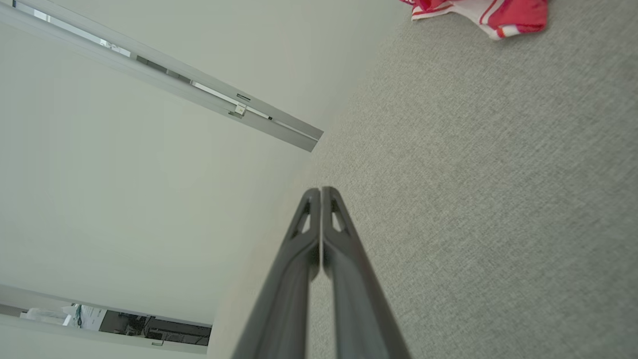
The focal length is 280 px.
Of point <163, 205> and point <473, 49>, the more distant from the viewpoint is point <163, 205>.
Given point <618, 213> and point <199, 82>, the farther one from the lens is point <199, 82>.
The Euclidean distance from point <503, 46> to point <163, 205> measures 36.7 inches.
Point <139, 3> sits 22.6 inches from the camera.
The distance of point <473, 49> from point <139, 3> is about 26.7 inches.
The distance from the camera to point <152, 181> is 32.4 inches.
